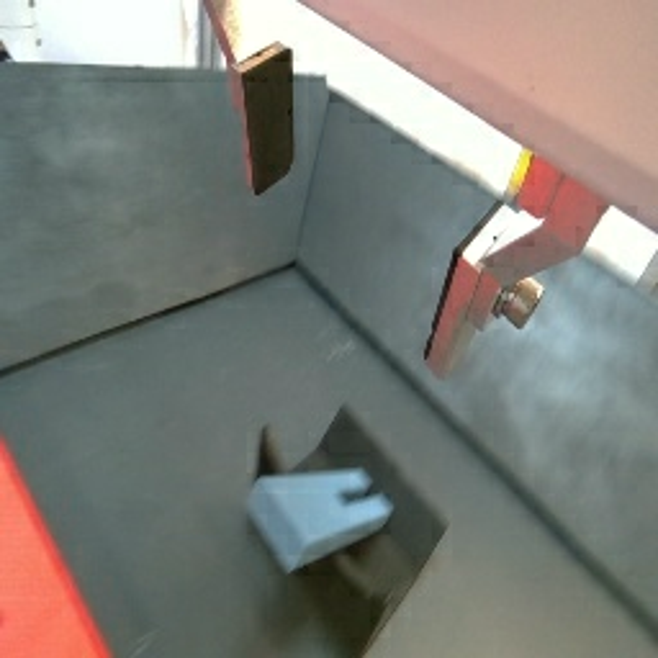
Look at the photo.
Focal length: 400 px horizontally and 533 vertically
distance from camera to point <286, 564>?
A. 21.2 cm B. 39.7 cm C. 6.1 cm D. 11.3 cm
A.
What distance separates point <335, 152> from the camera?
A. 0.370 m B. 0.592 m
B.
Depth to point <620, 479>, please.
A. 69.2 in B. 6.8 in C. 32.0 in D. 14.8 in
D.
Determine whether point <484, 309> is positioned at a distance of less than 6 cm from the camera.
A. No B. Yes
A.
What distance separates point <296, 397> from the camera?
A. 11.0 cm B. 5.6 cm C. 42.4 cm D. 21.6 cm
C.
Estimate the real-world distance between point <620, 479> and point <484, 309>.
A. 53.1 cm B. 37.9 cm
B.
